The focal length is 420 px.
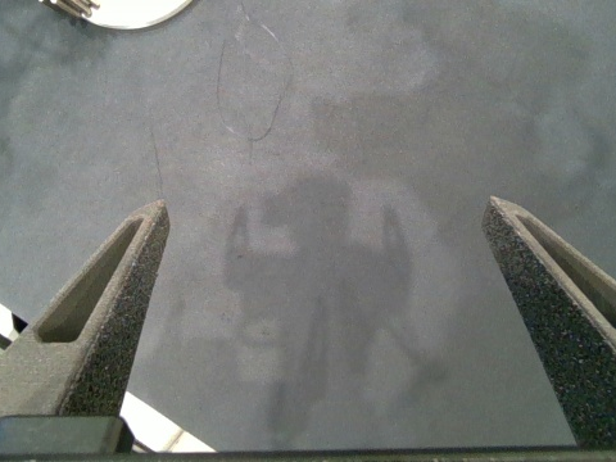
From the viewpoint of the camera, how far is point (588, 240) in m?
0.288

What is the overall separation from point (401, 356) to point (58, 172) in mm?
281

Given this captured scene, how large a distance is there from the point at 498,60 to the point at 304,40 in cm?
12.8

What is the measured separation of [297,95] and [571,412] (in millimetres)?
242

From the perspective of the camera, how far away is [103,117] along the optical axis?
0.288m

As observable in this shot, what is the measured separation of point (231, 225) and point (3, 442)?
0.782 feet

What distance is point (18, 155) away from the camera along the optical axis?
293mm

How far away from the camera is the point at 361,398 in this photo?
308mm

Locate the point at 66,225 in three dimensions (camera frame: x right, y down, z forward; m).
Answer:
(-0.178, -0.004, 0.298)

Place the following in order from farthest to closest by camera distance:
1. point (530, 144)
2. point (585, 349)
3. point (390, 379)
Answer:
1. point (390, 379)
2. point (530, 144)
3. point (585, 349)

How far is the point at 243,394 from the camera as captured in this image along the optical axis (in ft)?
1.020

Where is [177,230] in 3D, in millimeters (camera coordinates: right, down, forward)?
(-94, 0, 296)

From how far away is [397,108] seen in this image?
0.281 m

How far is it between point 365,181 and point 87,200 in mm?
199

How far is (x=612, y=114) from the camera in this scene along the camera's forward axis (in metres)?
0.278

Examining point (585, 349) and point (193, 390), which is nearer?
point (585, 349)

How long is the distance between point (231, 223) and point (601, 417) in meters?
0.244

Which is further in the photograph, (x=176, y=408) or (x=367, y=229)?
(x=176, y=408)

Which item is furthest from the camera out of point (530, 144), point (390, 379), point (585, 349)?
point (390, 379)

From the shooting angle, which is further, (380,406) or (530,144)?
(380,406)

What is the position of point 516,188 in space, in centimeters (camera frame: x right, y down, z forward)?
(14.0, -2.9, 28.5)

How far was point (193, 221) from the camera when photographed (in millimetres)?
295

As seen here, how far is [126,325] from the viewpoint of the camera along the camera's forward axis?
9.0 centimetres
